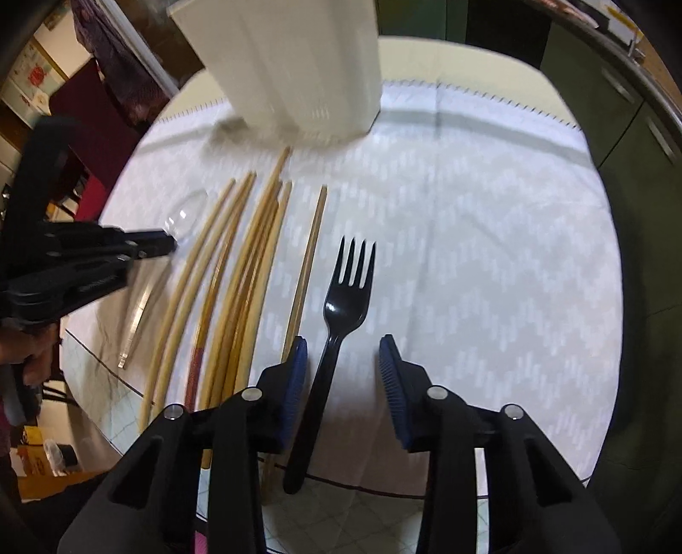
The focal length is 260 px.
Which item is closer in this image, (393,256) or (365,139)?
(393,256)

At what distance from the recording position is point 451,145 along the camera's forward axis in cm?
18.1

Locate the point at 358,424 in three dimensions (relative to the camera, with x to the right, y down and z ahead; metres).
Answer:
(0.012, 0.086, 0.142)

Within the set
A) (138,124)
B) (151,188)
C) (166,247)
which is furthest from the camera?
(138,124)

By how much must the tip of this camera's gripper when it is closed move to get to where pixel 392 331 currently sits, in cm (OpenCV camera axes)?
(3.1, -0.6, 2.5)

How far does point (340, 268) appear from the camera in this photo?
171mm

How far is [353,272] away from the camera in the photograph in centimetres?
16.9

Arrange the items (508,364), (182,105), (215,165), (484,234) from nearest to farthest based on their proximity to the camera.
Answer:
(508,364) < (484,234) < (215,165) < (182,105)

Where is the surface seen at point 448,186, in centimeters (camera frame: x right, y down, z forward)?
(8.0, -7.0, 17.2)

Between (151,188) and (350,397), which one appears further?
(151,188)

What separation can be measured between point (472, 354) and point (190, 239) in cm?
23.7

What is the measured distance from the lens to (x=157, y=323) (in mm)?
192

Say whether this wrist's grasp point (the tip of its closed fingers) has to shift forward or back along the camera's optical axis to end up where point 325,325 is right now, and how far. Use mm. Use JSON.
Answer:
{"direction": "forward", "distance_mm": 34}

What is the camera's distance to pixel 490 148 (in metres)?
0.175

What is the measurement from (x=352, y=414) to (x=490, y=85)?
0.348 metres

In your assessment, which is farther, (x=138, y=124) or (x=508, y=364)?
(x=138, y=124)

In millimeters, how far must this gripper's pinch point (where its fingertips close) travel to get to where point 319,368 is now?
34

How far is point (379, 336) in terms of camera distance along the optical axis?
6.10 inches

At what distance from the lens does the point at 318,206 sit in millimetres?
187

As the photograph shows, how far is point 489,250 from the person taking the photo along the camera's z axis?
154mm

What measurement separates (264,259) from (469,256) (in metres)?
0.141

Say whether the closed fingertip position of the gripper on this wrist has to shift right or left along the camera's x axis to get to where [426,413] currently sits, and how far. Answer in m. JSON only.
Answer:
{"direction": "right", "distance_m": 0.026}

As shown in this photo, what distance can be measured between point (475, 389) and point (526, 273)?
84mm

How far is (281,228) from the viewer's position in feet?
0.618

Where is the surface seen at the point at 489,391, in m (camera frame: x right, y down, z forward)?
(0.092, 0.067, 0.132)

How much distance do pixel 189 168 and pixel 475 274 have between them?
0.960ft

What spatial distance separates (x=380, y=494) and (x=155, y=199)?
0.350 metres
